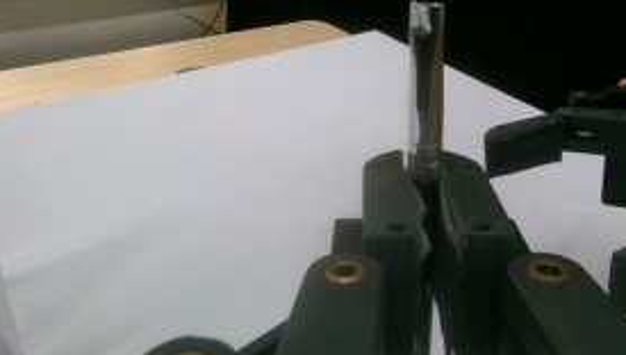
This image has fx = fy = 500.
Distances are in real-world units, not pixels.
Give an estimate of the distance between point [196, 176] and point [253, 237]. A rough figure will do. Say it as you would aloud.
sixty-eight millimetres
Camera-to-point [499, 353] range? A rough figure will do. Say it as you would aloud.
seventy-seven millimetres
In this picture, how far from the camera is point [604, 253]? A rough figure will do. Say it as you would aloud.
three hundred thirty-three millimetres
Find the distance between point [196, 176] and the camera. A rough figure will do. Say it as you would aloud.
three hundred forty-one millimetres
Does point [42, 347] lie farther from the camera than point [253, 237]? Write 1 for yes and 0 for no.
0
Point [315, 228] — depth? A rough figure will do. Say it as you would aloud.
three hundred sixteen millimetres
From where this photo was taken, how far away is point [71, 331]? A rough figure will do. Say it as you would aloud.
two hundred forty millimetres
